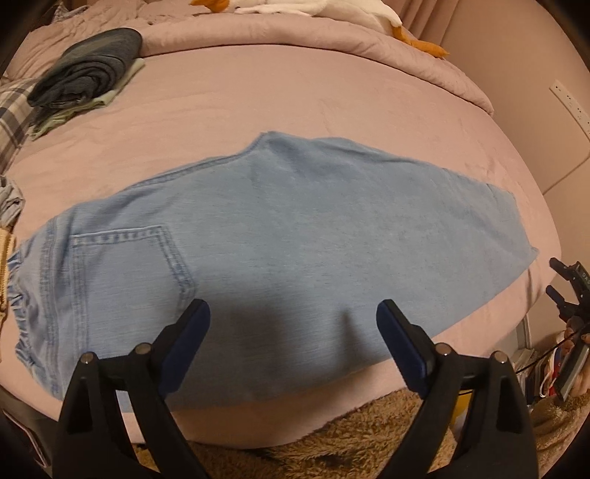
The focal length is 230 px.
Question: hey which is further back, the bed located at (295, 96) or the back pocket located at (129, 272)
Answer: The bed

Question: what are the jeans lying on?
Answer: The jeans are lying on the bed.

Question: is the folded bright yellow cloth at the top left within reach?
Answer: The folded cloth on top of the pile at the top left is dark grey, not bright yellow.

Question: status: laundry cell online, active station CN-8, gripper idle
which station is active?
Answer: CN-8

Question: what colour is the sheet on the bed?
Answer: pale pink

